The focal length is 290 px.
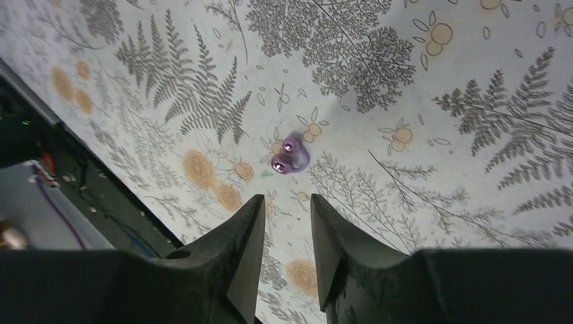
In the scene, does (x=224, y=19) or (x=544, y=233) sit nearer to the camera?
(x=544, y=233)

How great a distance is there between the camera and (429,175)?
187 millimetres

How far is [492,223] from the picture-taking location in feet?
0.588

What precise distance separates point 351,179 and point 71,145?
37.4 centimetres

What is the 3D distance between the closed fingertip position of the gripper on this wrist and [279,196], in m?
0.103

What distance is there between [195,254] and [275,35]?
169 millimetres

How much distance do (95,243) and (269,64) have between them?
44.3cm

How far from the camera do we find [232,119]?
244 millimetres

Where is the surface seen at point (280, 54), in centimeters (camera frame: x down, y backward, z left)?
(-7.7, -20.3, 0.6)

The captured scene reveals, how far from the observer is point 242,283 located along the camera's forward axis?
0.081 metres

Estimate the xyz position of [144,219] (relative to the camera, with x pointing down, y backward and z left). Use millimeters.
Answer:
(69, -371, 185)

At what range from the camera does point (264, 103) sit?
0.733 feet

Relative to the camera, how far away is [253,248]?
0.329ft

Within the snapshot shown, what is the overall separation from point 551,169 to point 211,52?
0.233 m

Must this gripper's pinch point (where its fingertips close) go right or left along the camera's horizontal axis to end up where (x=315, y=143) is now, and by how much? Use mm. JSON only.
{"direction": "right", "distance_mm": 20}

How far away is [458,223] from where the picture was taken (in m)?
0.189

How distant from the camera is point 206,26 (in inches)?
8.74

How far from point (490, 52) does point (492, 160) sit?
60 mm

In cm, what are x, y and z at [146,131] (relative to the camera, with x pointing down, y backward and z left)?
(-3.5, -30.3, 14.9)

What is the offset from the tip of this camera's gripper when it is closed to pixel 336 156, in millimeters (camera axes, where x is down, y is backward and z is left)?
(-24, -63, -35)

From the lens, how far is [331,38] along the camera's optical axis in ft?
0.601

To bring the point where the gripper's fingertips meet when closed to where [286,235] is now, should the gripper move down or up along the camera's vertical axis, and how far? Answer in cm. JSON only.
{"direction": "down", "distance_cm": 4.6}

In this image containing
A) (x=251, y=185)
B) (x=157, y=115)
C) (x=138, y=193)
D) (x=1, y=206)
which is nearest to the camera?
(x=251, y=185)

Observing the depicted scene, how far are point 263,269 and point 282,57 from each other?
0.681ft

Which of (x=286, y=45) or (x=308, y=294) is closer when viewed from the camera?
(x=286, y=45)

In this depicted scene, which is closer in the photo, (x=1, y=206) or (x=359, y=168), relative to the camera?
(x=359, y=168)

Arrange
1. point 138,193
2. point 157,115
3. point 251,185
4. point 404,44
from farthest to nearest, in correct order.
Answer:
1. point 138,193
2. point 157,115
3. point 251,185
4. point 404,44
